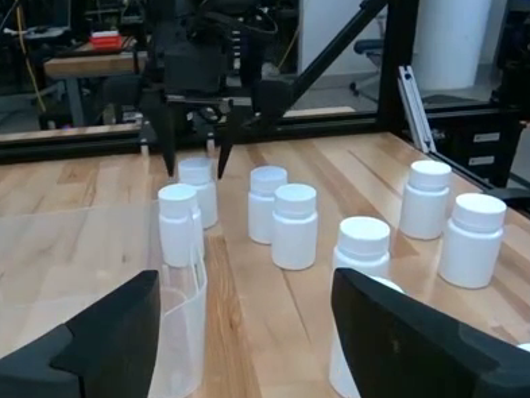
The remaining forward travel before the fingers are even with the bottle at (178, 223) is 26.6 cm.
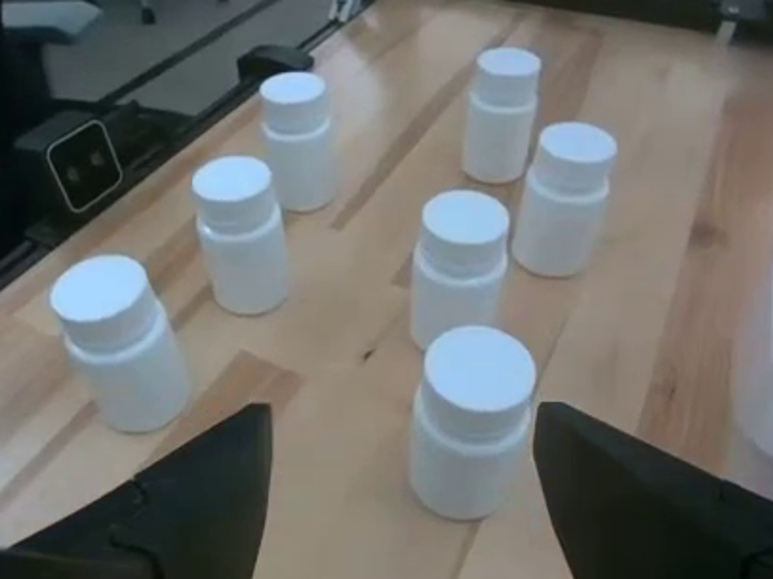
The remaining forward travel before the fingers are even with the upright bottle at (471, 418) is 7.3 cm.
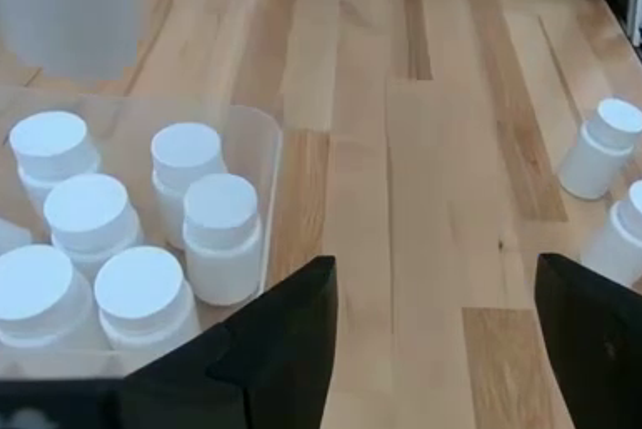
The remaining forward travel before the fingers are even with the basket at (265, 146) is 21.6 cm.
